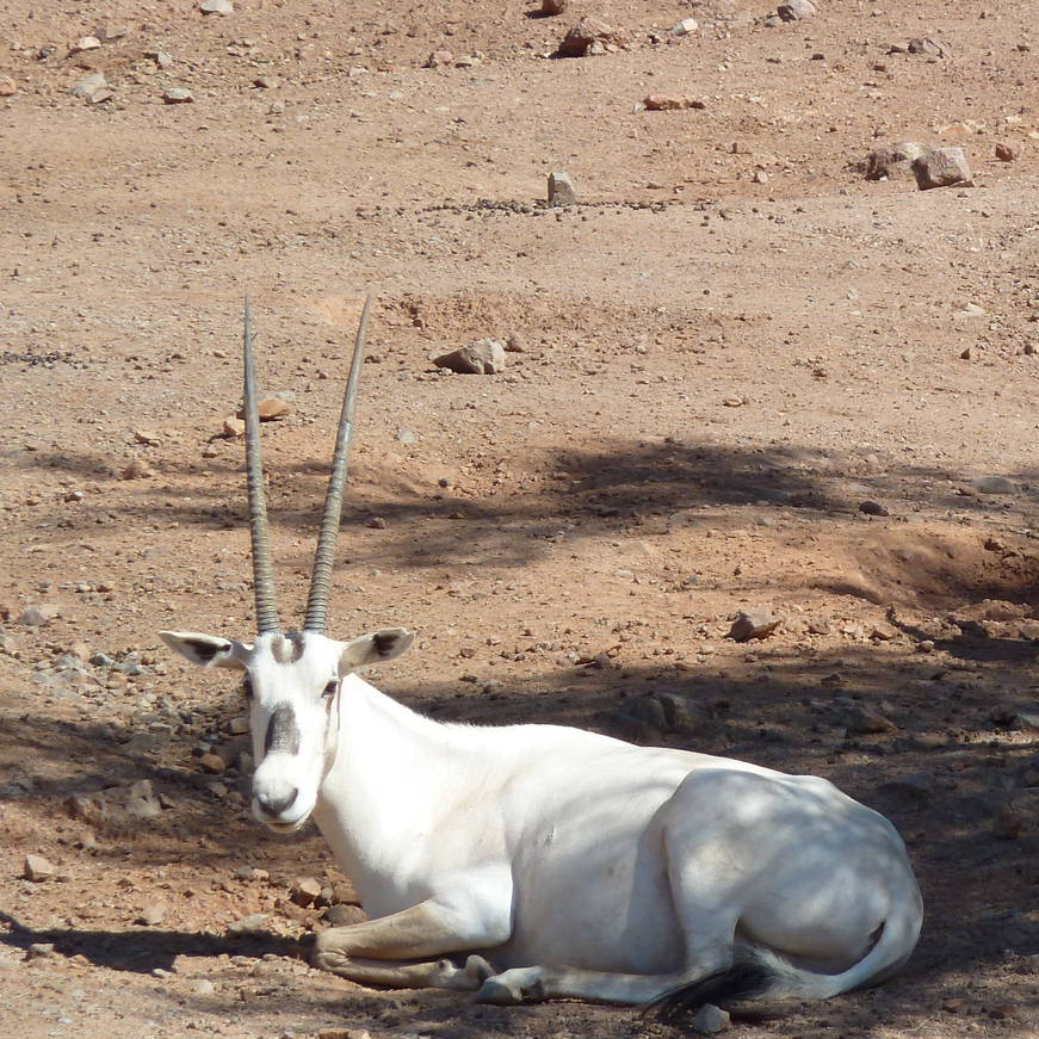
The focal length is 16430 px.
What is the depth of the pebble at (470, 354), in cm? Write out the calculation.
Opposite edges: (433, 360), (507, 360)
Actual span ≈ 15.4 cm
Span in the image = 507 − 433 = 74 px
Depth = focal length × actual span ÷ span in the image = 16430 × 15.4 ÷ 74 = 3419.2 cm
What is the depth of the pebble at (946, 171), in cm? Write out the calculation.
Opposite edges: (911, 168), (970, 168)
Actual span ≈ 13.1 cm
Span in the image = 970 − 911 = 59 px
Depth = focal length × actual span ÷ span in the image = 16430 × 13.1 ÷ 59 = 3648.0 cm
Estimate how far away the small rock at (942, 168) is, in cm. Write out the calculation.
Opposite edges: (911, 168), (970, 168)
Actual span ≈ 13.1 cm
Span in the image = 970 − 911 = 59 px
Depth = focal length × actual span ÷ span in the image = 16430 × 13.1 ÷ 59 = 3648.0 cm
